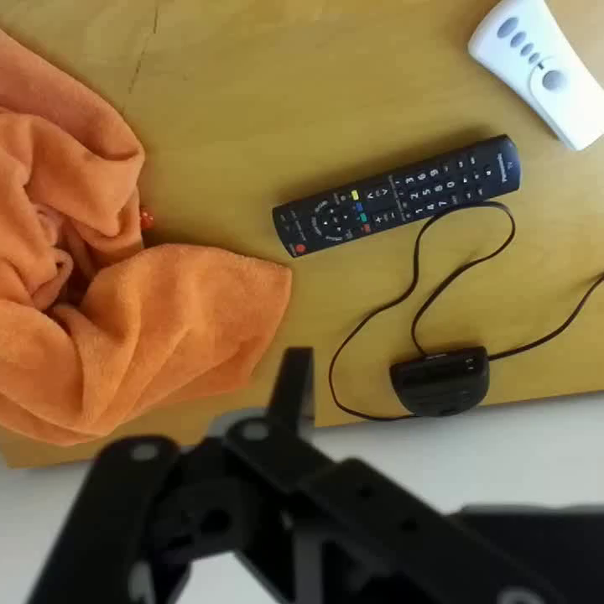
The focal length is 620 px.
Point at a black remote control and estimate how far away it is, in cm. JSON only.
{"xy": [473, 173], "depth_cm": 51.0}
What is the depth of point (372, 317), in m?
0.62
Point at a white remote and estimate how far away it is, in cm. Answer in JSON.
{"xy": [521, 49], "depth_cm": 44.9}
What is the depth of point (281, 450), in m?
0.11
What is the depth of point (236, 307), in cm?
56.9
